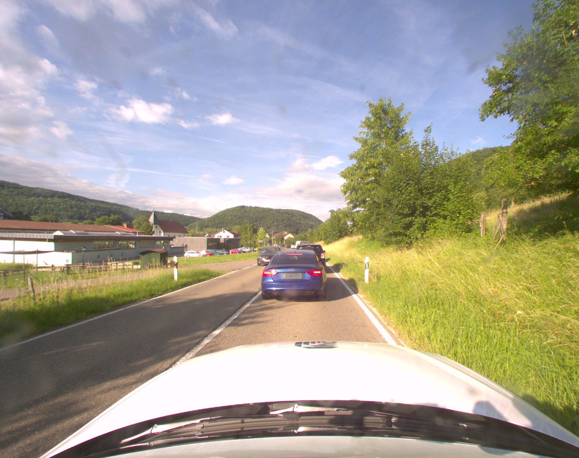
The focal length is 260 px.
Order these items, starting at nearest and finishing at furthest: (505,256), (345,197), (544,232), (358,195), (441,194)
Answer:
1. (505,256)
2. (544,232)
3. (441,194)
4. (358,195)
5. (345,197)

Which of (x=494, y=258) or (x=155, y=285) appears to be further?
(x=155, y=285)

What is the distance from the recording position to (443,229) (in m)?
14.3

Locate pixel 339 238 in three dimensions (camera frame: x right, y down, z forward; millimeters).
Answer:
(11409, 2257, 56645)

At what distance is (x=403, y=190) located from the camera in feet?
52.1

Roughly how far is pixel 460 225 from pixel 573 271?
1097 centimetres

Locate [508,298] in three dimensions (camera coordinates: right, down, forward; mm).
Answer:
(3759, 1159, 4026)

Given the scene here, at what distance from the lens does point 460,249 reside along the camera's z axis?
919 cm

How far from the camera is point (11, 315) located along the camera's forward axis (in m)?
5.29

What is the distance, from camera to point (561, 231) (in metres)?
7.03

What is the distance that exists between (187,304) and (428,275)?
6604 millimetres

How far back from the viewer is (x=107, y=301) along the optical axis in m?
6.92

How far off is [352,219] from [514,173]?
20.9 meters

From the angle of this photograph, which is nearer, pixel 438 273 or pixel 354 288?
pixel 438 273

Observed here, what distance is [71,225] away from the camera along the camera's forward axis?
247ft

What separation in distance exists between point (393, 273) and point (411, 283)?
1.75 metres

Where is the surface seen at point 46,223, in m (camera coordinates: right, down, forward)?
(-59.73, -1.21, 70.15)

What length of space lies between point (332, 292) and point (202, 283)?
544 cm

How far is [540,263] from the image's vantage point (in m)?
5.27

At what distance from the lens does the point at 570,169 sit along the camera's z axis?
5620mm

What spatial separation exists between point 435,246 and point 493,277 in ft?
19.8

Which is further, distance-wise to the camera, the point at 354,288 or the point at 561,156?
the point at 354,288

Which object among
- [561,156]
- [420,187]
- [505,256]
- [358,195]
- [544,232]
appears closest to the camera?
[561,156]
